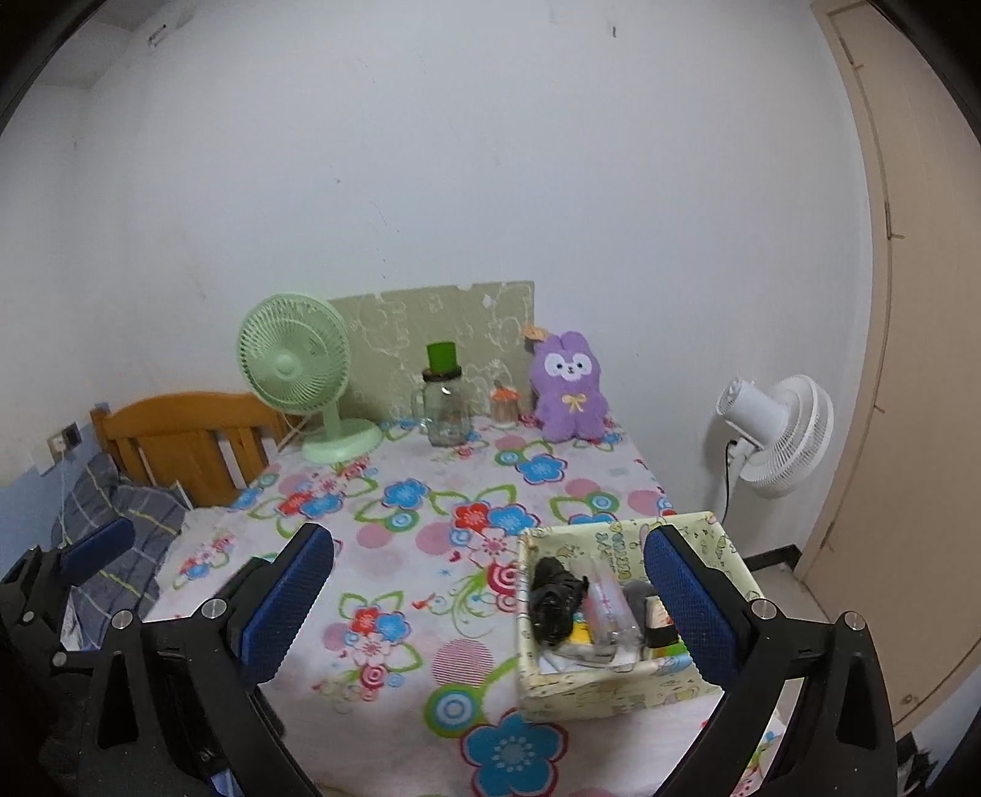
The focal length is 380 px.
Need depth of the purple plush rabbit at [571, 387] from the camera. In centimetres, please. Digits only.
67.6
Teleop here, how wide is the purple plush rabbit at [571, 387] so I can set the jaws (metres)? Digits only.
0.124
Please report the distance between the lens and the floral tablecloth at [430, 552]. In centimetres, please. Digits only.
44.4
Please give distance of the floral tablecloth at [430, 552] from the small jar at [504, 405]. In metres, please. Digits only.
0.359
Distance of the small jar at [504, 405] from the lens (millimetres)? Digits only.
729
